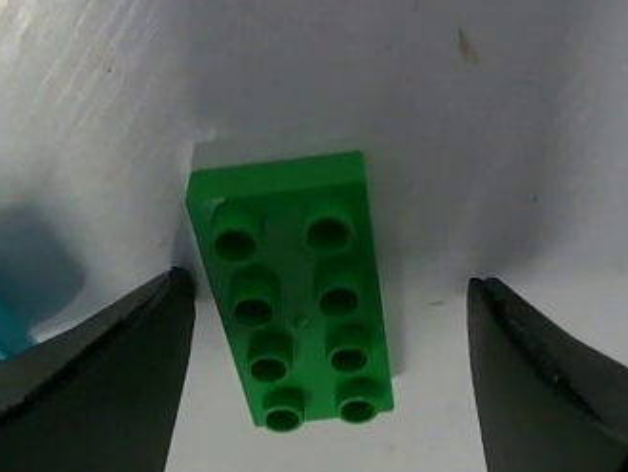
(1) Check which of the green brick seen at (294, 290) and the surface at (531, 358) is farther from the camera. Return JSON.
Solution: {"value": "green brick seen at (294, 290)"}
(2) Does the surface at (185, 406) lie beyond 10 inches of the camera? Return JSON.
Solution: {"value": false}
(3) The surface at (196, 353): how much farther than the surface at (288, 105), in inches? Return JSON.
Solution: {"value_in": 1.5}
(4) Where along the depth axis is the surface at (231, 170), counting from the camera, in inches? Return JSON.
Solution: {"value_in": 5.3}
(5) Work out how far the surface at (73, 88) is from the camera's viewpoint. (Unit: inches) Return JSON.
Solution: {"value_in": 4.9}
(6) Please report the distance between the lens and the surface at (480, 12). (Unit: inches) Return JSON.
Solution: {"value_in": 4.6}
